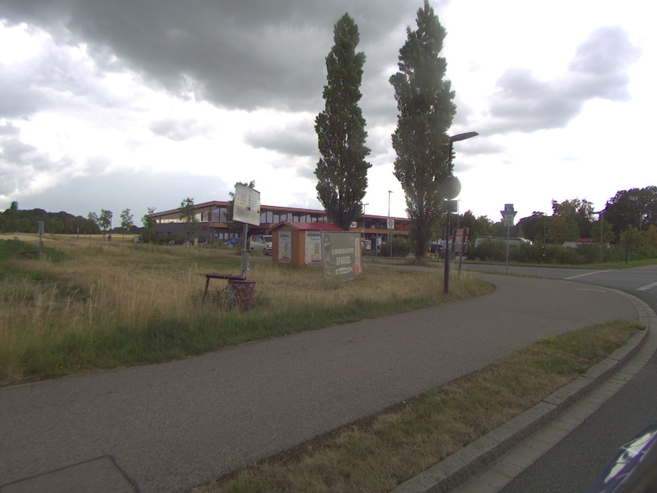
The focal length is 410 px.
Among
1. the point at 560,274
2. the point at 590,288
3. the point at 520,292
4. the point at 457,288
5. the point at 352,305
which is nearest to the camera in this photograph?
the point at 352,305

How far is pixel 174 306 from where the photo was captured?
264 inches

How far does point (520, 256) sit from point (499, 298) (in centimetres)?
2516

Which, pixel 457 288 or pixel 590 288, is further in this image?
pixel 590 288

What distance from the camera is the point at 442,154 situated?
23.8m

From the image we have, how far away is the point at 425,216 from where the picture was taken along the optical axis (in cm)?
2445

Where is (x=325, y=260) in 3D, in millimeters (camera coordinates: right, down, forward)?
(-99, 437, 13888)

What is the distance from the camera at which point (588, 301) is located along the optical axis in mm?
10802

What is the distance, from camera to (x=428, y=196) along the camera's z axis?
2434 cm

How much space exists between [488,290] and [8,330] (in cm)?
1197

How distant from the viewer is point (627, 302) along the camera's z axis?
428 inches

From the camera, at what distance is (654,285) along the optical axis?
14.8 metres

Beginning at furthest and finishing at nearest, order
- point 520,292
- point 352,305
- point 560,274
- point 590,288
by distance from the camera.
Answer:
point 560,274, point 590,288, point 520,292, point 352,305

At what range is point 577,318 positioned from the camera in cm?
826

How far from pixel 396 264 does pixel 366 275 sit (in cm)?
756

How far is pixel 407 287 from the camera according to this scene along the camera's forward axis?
41.2 ft

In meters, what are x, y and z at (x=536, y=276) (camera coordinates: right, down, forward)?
(8.95, 1.22, 18.54)

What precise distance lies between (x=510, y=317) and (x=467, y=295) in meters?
3.09

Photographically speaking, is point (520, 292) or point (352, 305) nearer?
point (352, 305)

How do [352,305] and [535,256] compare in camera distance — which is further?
[535,256]

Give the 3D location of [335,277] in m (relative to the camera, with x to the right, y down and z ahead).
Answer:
(0.21, 0.98, 13.94)

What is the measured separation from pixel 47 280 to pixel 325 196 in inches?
755

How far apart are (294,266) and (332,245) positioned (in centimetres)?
743
